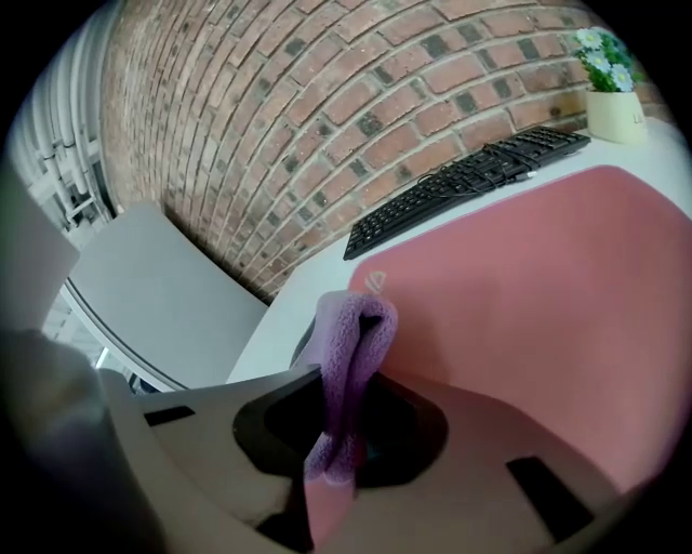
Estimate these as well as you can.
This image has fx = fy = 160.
farther target (pixel (416,255), pixel (328,184)) = Pixel (328,184).
farther object (pixel (357,300) | pixel (235,233)) = Pixel (235,233).
distance from camera to pixel (313,149) = 29 centimetres.
real distance pixel (218,317) to pixel (357,300) = 74 centimetres.
camera depth of pixel (280,291) = 51 centimetres.
